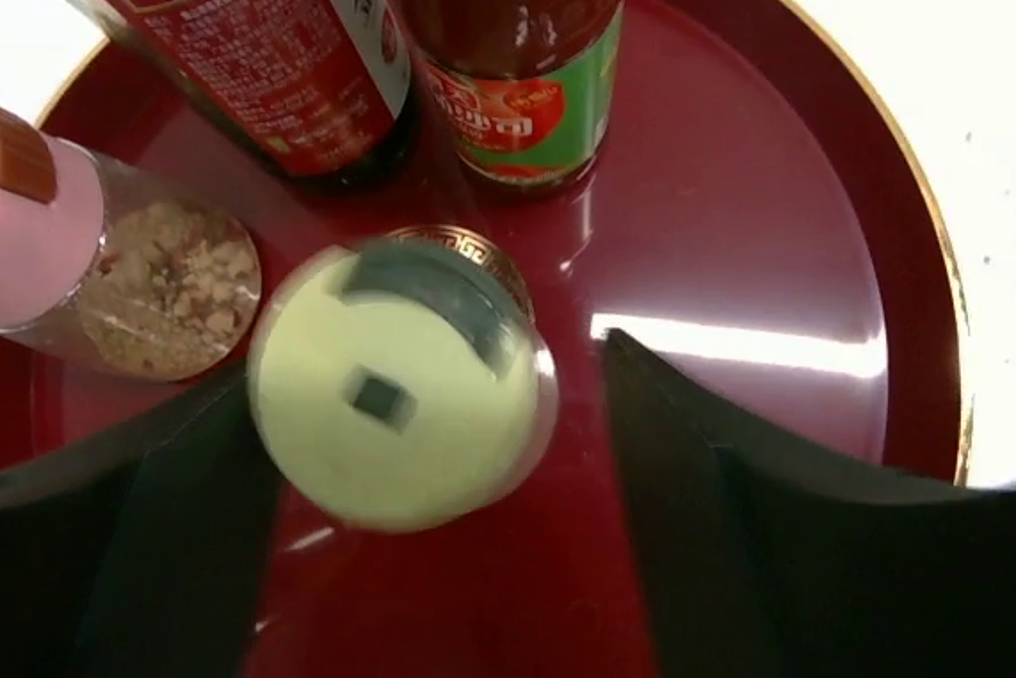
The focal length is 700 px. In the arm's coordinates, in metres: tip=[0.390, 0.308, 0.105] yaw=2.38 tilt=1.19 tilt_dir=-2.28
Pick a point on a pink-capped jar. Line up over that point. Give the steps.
Pink-capped jar: pixel (61, 250)
Spot straight below the gripper: (449, 347)
Offset right in the image ~ -0.085 m
Offset up in the image ~ 0.023 m
Image right, in the arm's axes = (cos(yaw), sin(yaw)) = (cos(2.38), sin(2.38)) = (-0.724, 0.690)
Image up, in the arm's axes = (-sin(yaw), cos(yaw)) = (-0.690, -0.724)
Move = offset right * image right + offset up * image up = -0.085 * (-0.724, 0.690) + 0.023 * (-0.690, -0.724) = (0.046, -0.075) m
Goal = tip + move = (0.390, 0.308) + (0.046, -0.075) = (0.436, 0.233) m
Length of the move = sqrt(0.046**2 + (-0.075)**2) = 0.088 m
Lined up to begin with (within 0.02 m)? 0.088 >= 0.02, so no
